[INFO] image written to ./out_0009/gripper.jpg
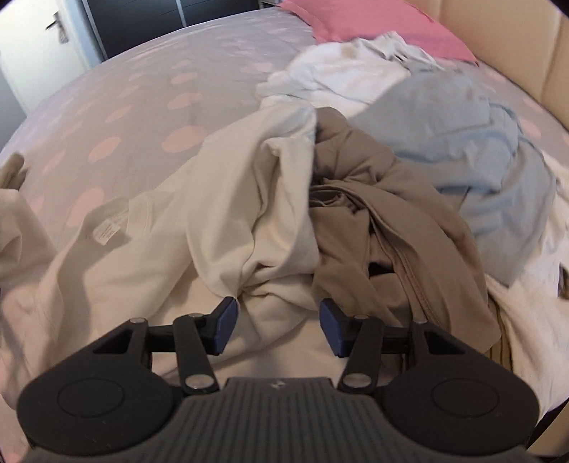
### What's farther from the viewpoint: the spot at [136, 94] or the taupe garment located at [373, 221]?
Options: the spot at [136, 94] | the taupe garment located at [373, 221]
the spot at [136, 94]

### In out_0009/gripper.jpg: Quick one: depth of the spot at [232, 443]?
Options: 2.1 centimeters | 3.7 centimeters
3.7 centimeters

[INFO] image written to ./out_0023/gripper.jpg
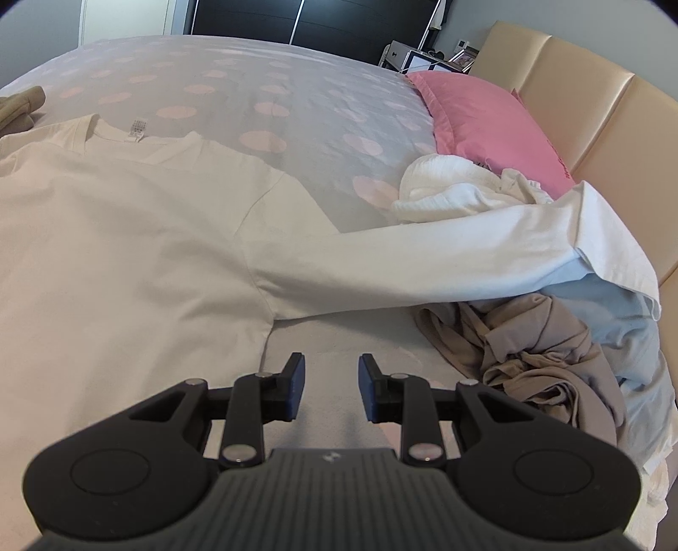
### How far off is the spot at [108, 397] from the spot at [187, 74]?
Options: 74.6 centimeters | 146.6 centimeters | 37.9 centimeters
74.6 centimeters

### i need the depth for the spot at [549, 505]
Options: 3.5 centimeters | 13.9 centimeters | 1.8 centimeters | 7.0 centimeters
3.5 centimeters

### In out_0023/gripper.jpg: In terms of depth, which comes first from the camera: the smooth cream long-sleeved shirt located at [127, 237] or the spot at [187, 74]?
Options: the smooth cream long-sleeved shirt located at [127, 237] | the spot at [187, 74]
the smooth cream long-sleeved shirt located at [127, 237]

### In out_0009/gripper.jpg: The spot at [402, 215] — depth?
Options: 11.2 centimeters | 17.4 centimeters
17.4 centimeters

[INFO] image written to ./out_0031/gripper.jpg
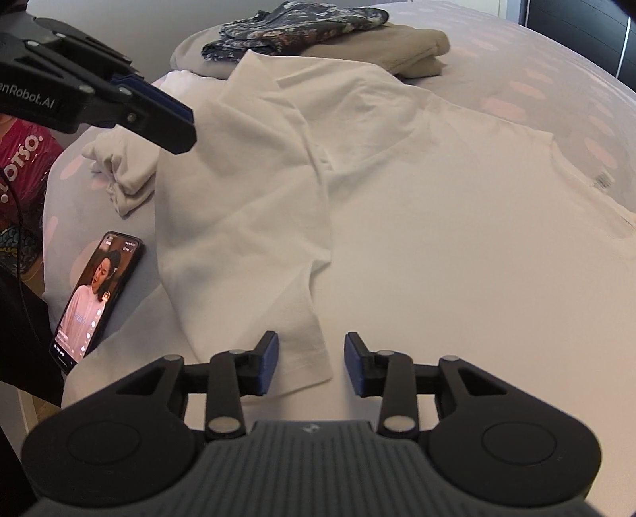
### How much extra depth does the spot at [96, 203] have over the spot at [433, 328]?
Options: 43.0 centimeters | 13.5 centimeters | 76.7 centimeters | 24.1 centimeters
13.5 centimeters

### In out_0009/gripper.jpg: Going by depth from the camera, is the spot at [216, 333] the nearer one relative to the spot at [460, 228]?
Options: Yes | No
Yes

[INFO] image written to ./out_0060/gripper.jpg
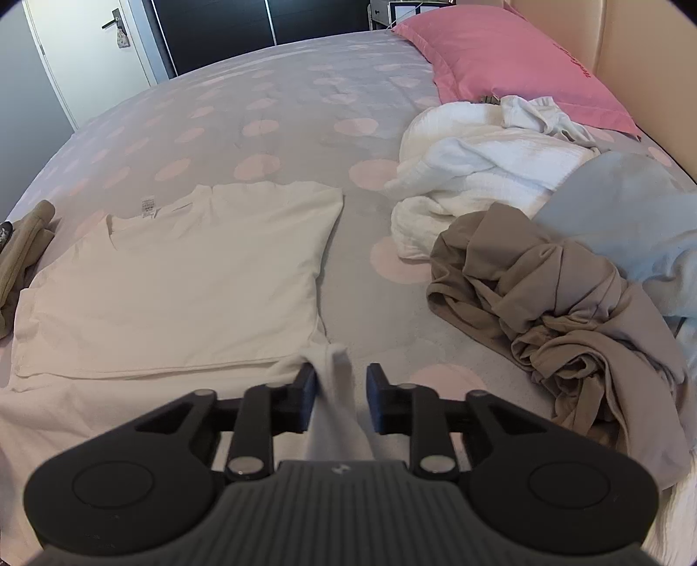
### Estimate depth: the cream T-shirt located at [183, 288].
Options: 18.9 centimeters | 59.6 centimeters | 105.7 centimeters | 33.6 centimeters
33.6 centimeters

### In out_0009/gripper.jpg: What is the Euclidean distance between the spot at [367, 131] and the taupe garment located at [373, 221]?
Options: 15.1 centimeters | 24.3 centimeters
15.1 centimeters

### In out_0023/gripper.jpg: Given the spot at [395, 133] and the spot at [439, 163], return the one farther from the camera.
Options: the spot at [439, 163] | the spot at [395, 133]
the spot at [395, 133]

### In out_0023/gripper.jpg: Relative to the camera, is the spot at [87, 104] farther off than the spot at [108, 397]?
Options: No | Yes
Yes

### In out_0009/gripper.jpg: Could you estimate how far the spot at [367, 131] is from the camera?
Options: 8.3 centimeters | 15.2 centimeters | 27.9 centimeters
27.9 centimeters

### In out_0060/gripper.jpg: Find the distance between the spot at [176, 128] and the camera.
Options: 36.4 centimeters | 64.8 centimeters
64.8 centimeters

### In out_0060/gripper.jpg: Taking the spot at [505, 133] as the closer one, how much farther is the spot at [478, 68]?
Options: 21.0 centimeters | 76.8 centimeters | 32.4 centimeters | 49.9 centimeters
21.0 centimeters

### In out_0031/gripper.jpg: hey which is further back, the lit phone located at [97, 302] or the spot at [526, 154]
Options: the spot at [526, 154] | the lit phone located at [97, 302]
the spot at [526, 154]

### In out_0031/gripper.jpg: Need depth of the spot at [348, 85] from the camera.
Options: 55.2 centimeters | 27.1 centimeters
27.1 centimeters

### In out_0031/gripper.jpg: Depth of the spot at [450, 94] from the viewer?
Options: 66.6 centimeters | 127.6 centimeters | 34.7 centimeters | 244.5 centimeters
34.7 centimeters

